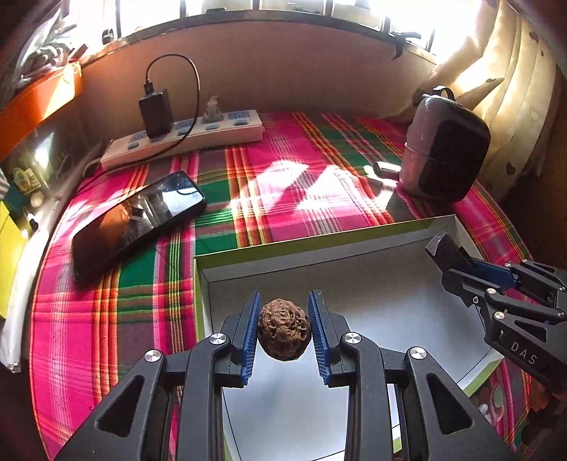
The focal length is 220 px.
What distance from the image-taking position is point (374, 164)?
0.276 metres

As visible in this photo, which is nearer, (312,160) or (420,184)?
(420,184)

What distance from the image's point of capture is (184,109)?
1.148ft

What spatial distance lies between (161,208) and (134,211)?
3.3cm

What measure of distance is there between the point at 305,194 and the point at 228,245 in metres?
0.096

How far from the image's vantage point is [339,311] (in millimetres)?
148

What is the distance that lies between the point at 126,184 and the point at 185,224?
13.5 cm

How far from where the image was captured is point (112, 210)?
0.602ft

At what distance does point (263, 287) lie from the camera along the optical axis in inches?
6.18

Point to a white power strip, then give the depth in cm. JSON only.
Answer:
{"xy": [184, 142], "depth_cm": 25.8}

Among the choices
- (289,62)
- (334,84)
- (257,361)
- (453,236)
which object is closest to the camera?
(257,361)

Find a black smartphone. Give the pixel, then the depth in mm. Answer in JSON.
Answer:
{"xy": [138, 220], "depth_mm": 177}

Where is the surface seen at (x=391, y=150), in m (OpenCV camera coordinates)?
(0.184, -0.153, 0.316)

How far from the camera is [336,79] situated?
0.354m

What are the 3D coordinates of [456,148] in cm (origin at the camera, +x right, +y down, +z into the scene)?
(19.4, -10.4, 17.0)

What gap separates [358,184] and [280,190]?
9.4cm

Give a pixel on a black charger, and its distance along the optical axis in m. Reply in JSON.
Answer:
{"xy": [156, 114], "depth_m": 0.229}

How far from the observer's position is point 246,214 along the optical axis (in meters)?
0.201

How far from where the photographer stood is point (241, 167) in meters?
0.247

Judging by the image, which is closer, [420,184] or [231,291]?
[231,291]
